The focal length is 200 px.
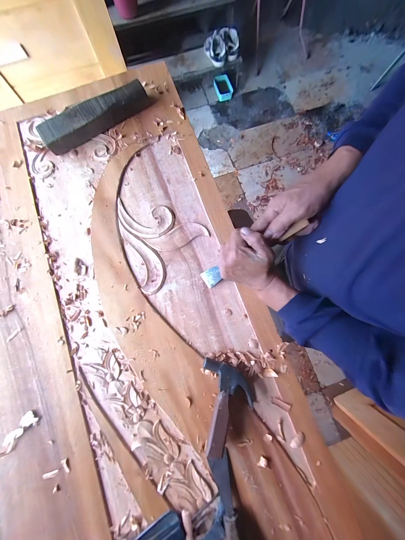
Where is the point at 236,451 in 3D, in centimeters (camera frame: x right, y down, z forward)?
(6.3, 33.3, 37.5)

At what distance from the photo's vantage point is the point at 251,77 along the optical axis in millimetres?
1614

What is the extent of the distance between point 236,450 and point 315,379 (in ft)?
3.55

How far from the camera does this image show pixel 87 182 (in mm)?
476

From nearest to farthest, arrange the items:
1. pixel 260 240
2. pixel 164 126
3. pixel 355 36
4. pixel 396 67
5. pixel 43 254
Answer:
pixel 260 240
pixel 43 254
pixel 164 126
pixel 396 67
pixel 355 36

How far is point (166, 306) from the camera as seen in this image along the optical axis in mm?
428

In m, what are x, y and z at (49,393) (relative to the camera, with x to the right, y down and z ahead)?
(-0.294, 0.237, 0.394)

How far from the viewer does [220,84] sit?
1.54 metres

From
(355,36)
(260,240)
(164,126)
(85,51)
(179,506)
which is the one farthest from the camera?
(355,36)

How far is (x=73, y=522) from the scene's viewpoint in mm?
357

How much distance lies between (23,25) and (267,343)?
1431mm

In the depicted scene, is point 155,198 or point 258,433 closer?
point 258,433

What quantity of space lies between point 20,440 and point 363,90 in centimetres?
251.4

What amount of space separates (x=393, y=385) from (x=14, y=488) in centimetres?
62.7

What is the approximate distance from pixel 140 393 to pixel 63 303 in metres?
0.24

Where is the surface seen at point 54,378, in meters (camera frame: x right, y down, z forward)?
(-0.288, 0.212, 0.398)

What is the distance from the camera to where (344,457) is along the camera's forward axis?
101.5 centimetres

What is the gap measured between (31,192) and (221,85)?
1.72 meters

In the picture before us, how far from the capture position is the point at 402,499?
2.609 feet

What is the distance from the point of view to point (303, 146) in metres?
1.51

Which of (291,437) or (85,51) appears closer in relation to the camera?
(291,437)

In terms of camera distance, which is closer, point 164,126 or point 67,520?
point 67,520

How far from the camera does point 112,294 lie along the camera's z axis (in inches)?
16.84
